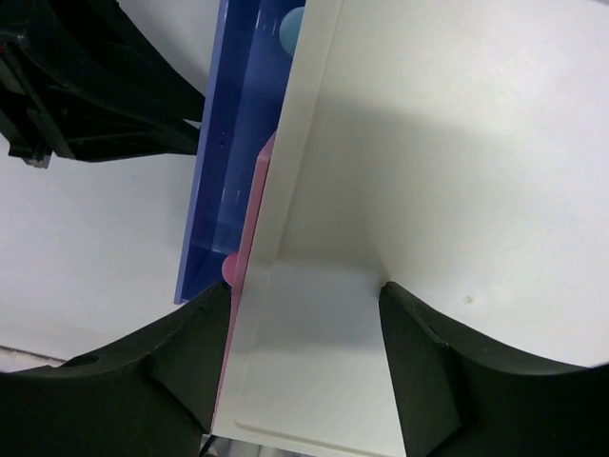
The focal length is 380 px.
Tell me the depth offset from the spot at pixel (394, 112) to the spot at pixel (50, 26). Tell me briefly. Answer: Looks like 25 millimeters.
The spot at pixel (495, 429) nearer to the lens than the spot at pixel (240, 207)? Answer: yes
How far does the spot at pixel (362, 365) lie from the point of view of this shot? Tell me briefly. Answer: 170 millimeters from the camera.
